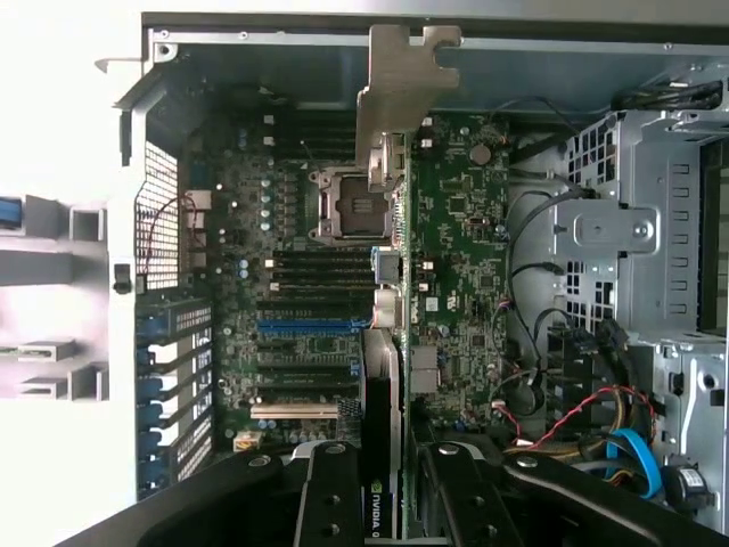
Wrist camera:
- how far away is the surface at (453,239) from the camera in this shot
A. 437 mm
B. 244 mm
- A
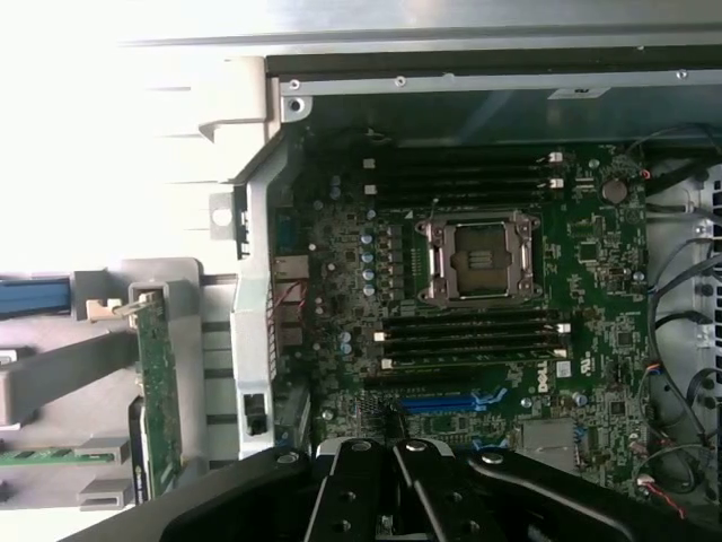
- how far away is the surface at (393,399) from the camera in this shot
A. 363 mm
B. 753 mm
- A
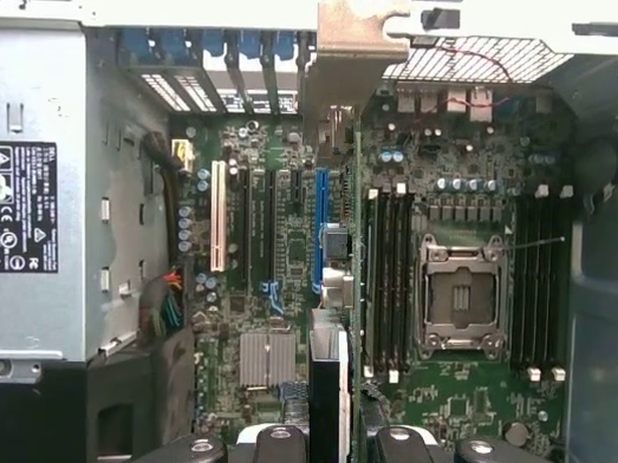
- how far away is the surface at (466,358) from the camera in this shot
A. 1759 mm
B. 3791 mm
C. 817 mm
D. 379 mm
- D
